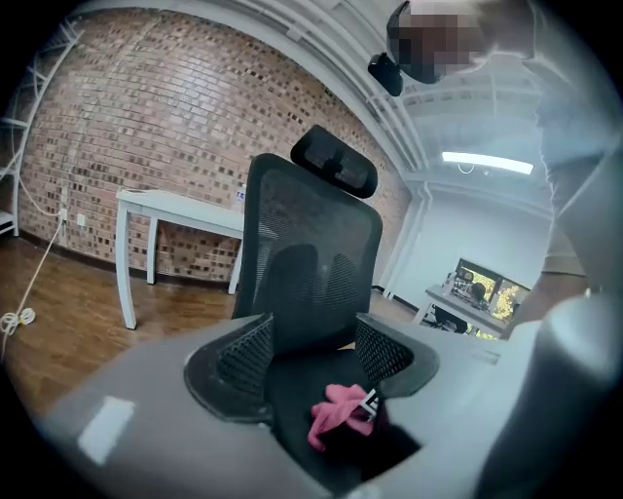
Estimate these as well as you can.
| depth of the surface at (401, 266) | 2800 mm |
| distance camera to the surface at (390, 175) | 2235 mm |
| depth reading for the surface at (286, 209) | 362 mm |
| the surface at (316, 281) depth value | 394 mm |
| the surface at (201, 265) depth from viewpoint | 1068 mm |
